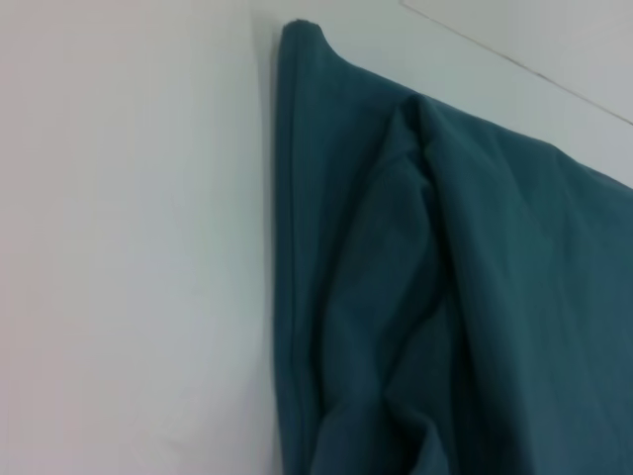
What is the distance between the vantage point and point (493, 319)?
215 millimetres

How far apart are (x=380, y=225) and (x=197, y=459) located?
0.104 m

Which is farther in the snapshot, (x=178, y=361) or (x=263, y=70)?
(x=263, y=70)

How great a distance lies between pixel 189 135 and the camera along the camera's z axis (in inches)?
8.63

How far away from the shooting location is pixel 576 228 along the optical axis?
29.7cm

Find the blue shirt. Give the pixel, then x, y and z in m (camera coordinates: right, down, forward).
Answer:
(445, 298), at (0.049, 0.021, 0.221)

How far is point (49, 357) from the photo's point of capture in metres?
0.168

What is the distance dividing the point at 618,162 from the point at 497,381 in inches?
10.19

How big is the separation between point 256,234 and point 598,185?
0.658 feet

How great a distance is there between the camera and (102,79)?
20.7cm

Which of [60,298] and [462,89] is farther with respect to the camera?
[462,89]

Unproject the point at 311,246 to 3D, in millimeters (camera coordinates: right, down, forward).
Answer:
(0, 2, 223)

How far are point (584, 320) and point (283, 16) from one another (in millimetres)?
195

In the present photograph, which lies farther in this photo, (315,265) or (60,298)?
(315,265)

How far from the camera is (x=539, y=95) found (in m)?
0.373

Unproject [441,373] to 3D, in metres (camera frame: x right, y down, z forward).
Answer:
(0.045, 0.046, 0.208)

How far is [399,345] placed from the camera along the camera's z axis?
214 mm

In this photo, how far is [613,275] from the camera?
31.2 centimetres
